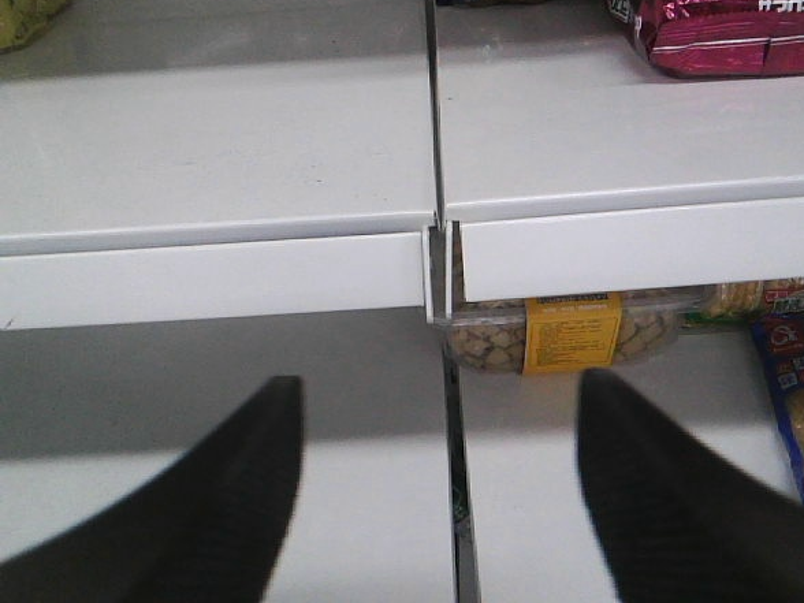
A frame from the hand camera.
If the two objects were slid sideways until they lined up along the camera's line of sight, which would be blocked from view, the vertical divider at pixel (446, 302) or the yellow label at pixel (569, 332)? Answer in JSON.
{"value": "the yellow label"}
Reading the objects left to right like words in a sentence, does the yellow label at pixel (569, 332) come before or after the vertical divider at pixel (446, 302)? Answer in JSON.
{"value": "after"}
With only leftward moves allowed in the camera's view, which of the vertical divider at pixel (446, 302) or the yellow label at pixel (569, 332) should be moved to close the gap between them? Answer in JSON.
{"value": "the yellow label"}
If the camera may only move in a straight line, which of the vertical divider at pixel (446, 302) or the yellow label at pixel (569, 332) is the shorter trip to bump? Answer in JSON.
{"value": "the vertical divider"}
